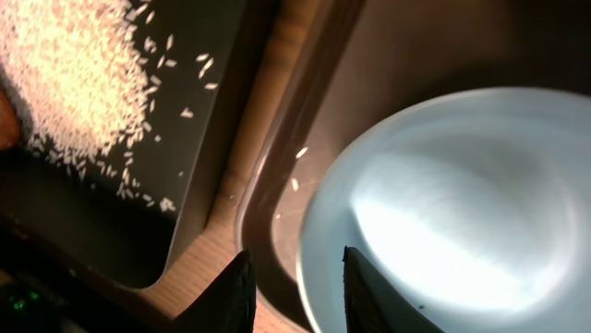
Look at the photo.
I'm trying to figure out if the surface at (310, 63) or the surface at (66, 89) is closer to the camera. Which?
The surface at (310, 63)
how far away is the surface at (186, 41) from the camera in this shot
Answer in m. Round it.
0.16 metres
Which is farther from the spot the photo was taken from, the surface at (314, 130) or the surface at (84, 56)?
The surface at (84, 56)
Checking: how far is the surface at (531, 67) from my camera right now in m? Round it.
0.12 metres
how far is the surface at (314, 130) from the surface at (186, 41) in real life
Answer in m. Round it.
0.09 metres
Please report the distance between the lens and the surface at (291, 143). Answer in m. Round it.
0.15 metres
I want to know how far the surface at (84, 56) is from the surface at (291, 143). Answer in m. Round it.
0.14 metres
